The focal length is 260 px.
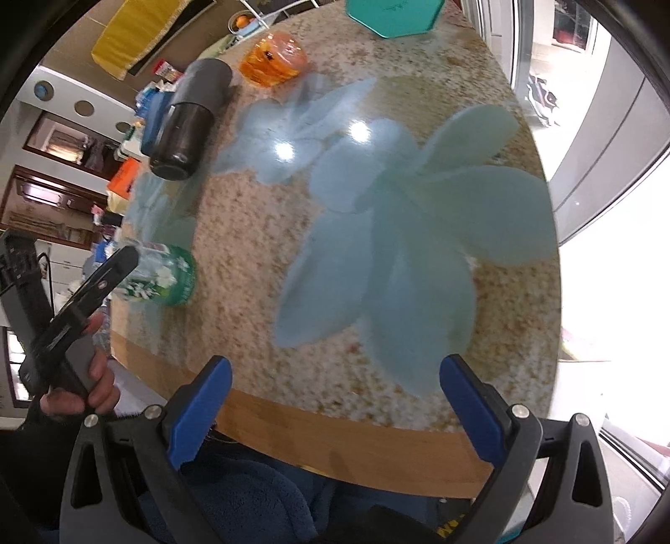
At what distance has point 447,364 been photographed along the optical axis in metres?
0.101

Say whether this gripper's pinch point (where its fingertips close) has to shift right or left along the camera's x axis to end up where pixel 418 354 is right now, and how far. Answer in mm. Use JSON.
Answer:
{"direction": "right", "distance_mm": 49}

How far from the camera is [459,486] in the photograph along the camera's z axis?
4.83 inches

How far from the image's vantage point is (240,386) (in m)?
0.199

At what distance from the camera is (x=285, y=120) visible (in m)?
0.221

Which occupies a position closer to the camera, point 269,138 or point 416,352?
point 416,352

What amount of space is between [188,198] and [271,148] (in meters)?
0.133

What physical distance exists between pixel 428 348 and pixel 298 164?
0.179 meters

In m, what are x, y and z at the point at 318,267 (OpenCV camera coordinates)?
(-0.013, -0.012, 0.184)

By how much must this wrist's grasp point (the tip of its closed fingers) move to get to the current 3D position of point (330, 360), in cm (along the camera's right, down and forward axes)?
(-0.6, 1.6, 4.2)

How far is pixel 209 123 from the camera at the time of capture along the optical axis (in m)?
0.250

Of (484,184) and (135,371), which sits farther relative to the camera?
(135,371)

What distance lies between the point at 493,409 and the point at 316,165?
203 mm

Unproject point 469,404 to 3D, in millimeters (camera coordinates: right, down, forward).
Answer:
(49, 45, 79)

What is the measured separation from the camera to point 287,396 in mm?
181

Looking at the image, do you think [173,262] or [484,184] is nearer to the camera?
[484,184]

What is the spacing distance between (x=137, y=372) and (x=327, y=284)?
13.70 inches

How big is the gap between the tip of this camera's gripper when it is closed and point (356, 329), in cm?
4.1

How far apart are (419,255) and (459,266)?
0.027 metres

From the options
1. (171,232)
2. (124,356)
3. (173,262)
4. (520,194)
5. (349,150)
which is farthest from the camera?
(124,356)

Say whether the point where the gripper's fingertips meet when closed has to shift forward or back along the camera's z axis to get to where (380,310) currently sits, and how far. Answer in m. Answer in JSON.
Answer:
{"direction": "forward", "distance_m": 0.034}

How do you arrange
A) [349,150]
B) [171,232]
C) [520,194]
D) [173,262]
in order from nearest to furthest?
[520,194]
[349,150]
[173,262]
[171,232]

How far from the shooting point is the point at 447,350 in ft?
0.471

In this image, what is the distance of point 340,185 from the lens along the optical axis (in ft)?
0.608

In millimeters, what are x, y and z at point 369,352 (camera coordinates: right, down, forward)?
(21, 45, 162)

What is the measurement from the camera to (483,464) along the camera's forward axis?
0.395 feet

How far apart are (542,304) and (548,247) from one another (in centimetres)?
3.8
